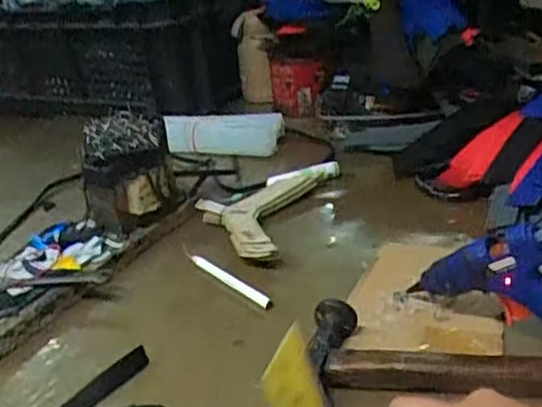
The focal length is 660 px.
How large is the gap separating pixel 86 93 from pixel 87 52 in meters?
0.08

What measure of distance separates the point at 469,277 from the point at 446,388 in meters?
0.08

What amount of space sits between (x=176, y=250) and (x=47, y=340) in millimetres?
154

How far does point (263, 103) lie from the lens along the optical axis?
1082mm

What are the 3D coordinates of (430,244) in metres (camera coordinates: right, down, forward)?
(0.148, 0.038, 0.610)

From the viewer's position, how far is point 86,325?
0.56 m

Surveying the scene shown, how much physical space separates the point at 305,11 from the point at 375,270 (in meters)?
0.53

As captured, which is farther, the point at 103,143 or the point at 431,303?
the point at 103,143

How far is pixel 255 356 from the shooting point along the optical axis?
0.51 m

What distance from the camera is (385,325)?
517 millimetres

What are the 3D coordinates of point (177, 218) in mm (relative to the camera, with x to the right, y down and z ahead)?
(-98, 16, 695)

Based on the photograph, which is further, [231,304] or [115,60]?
[115,60]

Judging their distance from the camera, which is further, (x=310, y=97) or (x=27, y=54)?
(x=27, y=54)

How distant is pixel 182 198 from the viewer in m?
0.72

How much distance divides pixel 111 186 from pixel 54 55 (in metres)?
0.49

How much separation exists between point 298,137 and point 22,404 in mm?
519

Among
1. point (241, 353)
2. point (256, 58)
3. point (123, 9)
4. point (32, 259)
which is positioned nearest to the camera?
point (241, 353)

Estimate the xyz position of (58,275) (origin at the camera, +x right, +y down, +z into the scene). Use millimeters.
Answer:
(-197, 67, 610)

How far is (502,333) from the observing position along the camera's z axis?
19.21 inches

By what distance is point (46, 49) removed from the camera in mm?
1046

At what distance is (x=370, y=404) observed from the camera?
455 millimetres

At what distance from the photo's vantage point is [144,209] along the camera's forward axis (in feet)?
2.21

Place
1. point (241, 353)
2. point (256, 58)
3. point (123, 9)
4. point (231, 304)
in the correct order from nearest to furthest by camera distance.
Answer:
point (241, 353) → point (231, 304) → point (123, 9) → point (256, 58)
